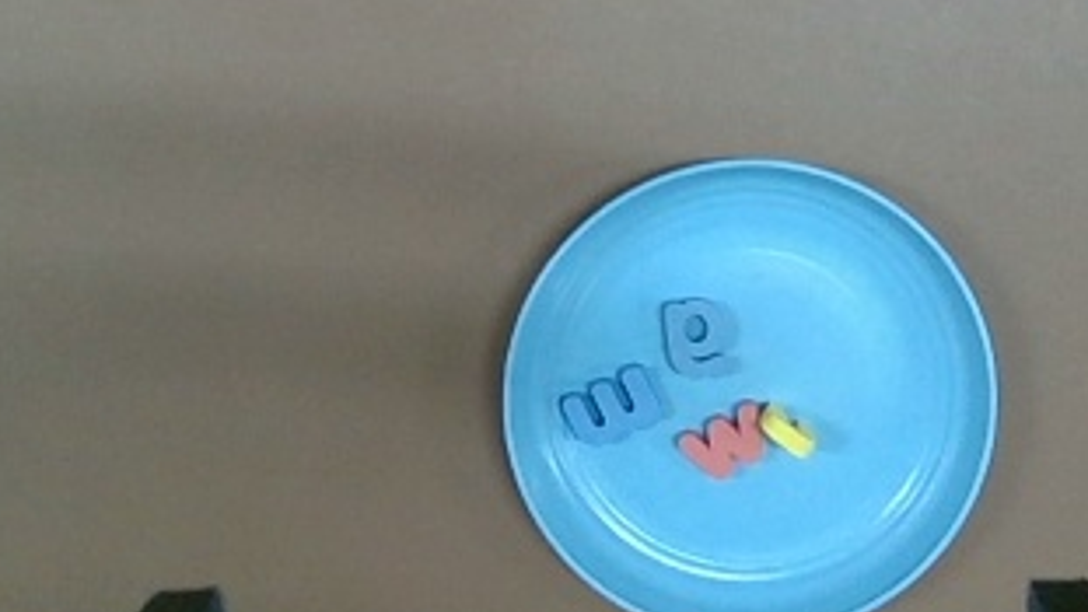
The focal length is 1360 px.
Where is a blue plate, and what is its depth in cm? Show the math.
Location: (732, 288)
Edges: (505, 400), (995, 400)
Apparent size = 995 − 505 = 490 px
True size ≈ 19.7 cm
Distance from the camera = focal length × true size / apparent size = 1360 × 19.7 / 490 = 54.7 cm
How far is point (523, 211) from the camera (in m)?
0.56
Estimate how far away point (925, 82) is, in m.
0.56
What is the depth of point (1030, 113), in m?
0.56
